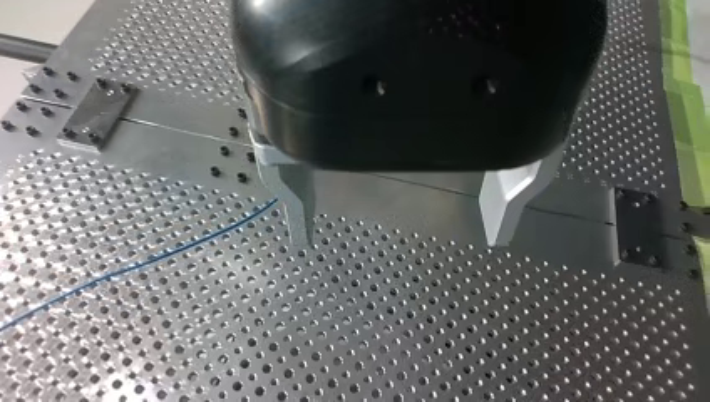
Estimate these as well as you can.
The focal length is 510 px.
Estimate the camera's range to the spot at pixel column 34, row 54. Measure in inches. 26.5 in
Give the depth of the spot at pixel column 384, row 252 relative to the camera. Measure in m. 0.527 m
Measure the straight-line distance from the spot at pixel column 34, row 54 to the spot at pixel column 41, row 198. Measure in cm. 26.6 cm
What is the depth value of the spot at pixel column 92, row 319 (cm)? 46.4 cm
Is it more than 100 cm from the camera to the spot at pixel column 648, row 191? no
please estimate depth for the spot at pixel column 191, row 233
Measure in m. 0.518 m
